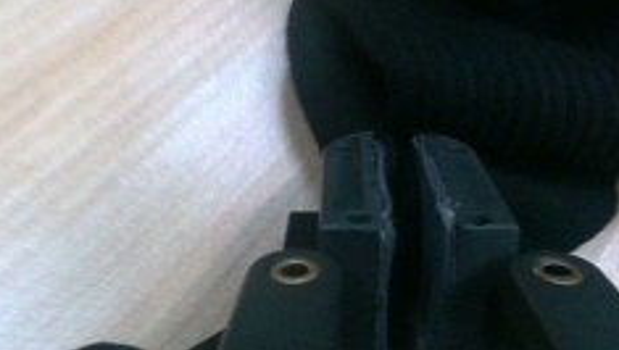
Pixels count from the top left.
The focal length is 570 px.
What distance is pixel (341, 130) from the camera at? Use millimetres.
It's about 107 millimetres away.
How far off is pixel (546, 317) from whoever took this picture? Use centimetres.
Depth: 6.0 centimetres.
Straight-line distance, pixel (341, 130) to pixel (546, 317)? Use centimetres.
roughly 5.6 centimetres
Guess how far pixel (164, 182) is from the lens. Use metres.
Close to 0.117 metres.
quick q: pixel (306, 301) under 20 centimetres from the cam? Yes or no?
yes
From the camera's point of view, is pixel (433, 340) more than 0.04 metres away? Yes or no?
yes
